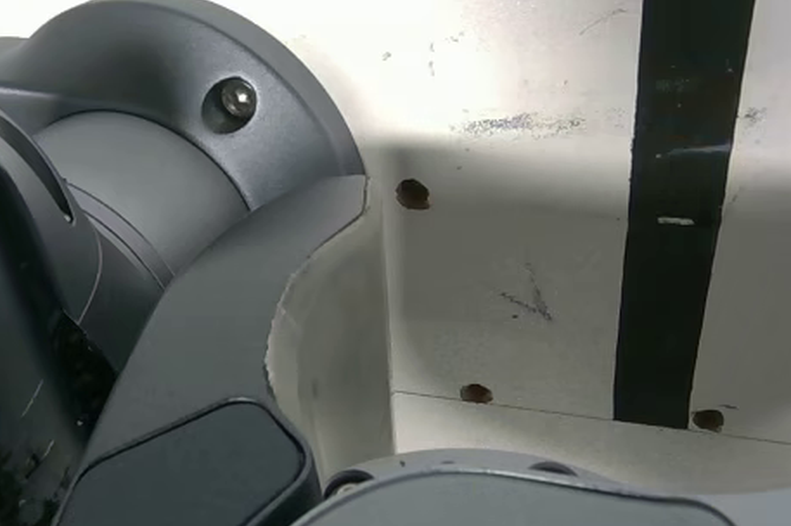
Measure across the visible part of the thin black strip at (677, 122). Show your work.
Actual span ≈ 2.0 cm
Edges: (635, 117), (734, 131)
Apparent span = sqrt((734 - 635)^2 + (131 - 117)^2) = 100 px
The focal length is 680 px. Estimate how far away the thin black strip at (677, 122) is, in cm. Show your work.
Distance from the camera = focal length * actual span / apparent span = 680 * 2.0 / 100 = 13.6 cm
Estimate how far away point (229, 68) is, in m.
0.15
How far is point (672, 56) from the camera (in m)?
0.14
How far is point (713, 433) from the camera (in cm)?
18.8
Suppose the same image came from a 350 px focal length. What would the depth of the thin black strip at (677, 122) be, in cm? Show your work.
Distance from the camera = focal length * actual span / apparent span = 350 * 2.0 / 100 = 7.0 cm
